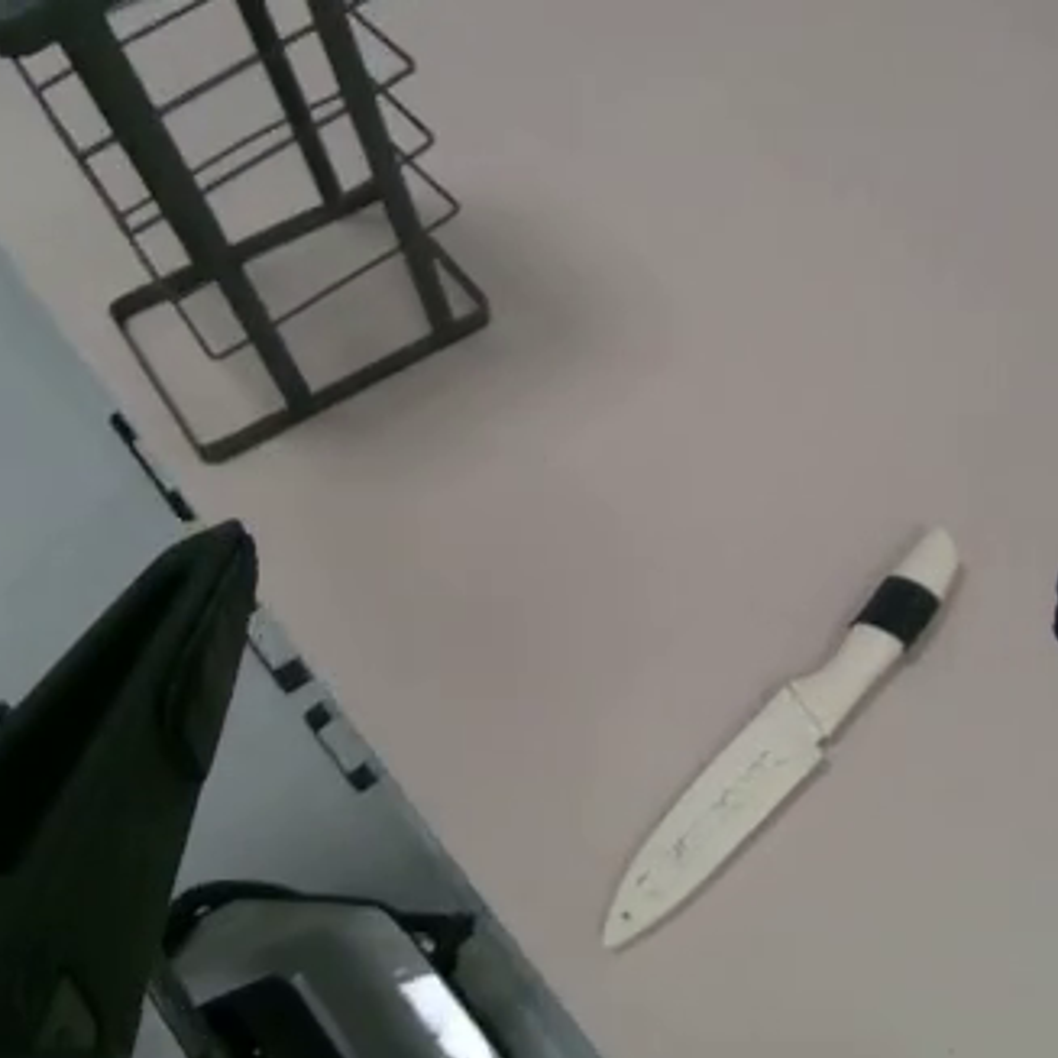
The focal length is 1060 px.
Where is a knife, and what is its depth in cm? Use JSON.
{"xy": [765, 765], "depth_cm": 37.3}
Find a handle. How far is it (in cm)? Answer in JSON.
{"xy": [901, 609], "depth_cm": 38.6}
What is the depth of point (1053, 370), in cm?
44.4
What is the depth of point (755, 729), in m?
0.380
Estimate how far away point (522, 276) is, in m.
0.507
